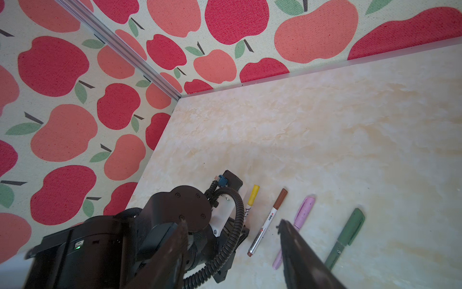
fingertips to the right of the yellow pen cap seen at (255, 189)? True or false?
False.
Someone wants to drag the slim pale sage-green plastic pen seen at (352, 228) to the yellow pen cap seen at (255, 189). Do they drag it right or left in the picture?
Left.
